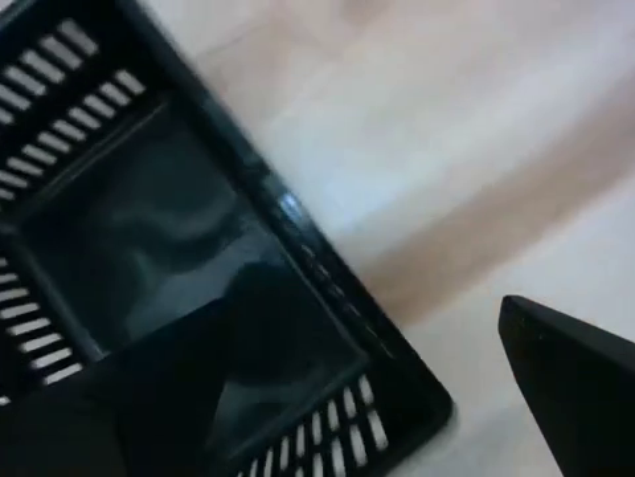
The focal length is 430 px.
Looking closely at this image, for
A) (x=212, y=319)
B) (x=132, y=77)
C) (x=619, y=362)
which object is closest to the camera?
(x=619, y=362)

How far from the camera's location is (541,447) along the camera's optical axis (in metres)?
0.151

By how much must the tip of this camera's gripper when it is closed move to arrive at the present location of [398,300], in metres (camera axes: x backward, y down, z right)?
(-0.049, 0.003, 0.018)

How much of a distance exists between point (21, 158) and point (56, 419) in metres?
0.140

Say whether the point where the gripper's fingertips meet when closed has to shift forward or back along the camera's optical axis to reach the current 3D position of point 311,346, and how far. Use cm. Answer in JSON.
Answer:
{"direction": "forward", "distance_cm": 5.1}

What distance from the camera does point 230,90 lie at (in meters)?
0.166

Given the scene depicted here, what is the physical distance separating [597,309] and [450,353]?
0.182ft

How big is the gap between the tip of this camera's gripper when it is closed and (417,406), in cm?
2.9

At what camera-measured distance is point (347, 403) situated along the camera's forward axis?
0.150 meters

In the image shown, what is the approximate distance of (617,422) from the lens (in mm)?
68

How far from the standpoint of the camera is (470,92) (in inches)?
6.26

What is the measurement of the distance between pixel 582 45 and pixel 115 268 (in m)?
0.196

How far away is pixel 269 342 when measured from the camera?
16.1 cm

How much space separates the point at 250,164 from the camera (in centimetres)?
11.7

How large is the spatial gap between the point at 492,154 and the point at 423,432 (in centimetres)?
10.2

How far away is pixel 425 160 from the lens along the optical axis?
159mm

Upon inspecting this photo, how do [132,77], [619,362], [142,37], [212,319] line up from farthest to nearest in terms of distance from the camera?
[132,77] > [142,37] > [212,319] > [619,362]

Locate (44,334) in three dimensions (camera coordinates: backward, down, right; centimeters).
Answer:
(-16.3, 3.6, -10.3)

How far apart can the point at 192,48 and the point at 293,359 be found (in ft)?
0.412

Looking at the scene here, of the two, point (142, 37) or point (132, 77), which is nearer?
point (142, 37)

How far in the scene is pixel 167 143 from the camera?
167mm

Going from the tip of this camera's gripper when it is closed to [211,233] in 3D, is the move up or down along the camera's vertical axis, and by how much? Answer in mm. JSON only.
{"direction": "up", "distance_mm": 22}

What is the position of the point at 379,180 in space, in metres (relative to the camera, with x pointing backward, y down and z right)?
(-0.160, -0.021, 0.023)

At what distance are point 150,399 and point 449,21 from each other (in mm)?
161

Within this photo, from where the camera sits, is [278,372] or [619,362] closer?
[619,362]

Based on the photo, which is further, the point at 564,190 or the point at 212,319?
the point at 564,190

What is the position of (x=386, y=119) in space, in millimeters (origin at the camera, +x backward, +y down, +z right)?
(-161, -44, 26)
